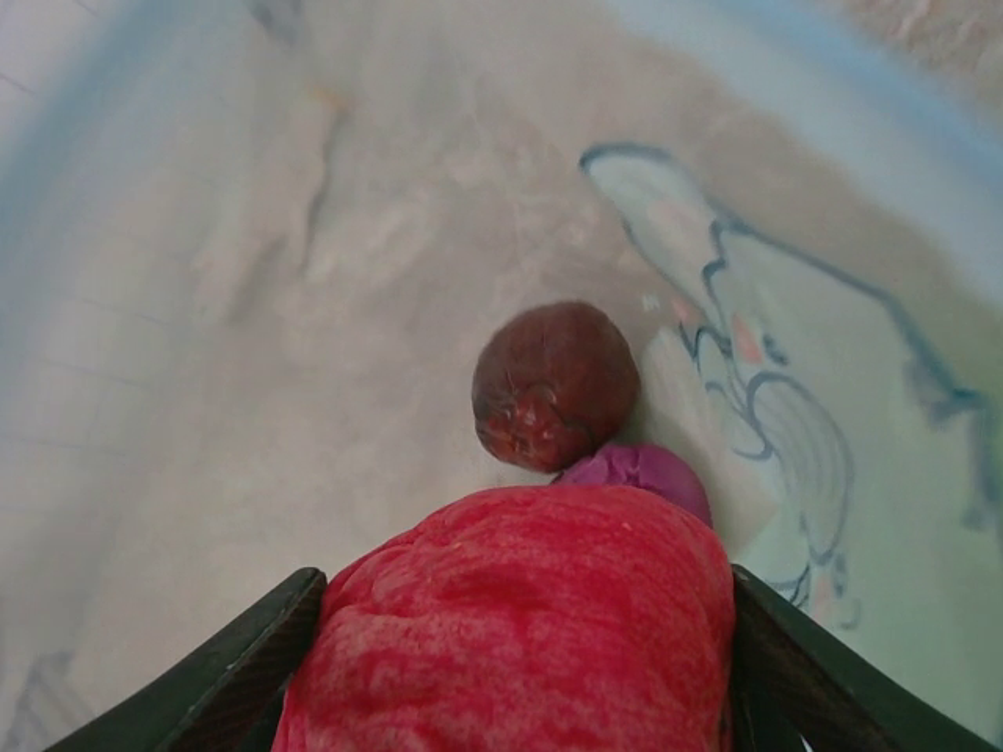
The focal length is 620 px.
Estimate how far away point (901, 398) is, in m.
0.237
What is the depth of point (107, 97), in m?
0.560
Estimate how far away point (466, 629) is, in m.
0.073
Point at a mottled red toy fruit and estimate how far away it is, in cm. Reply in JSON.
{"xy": [555, 375], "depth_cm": 25.6}
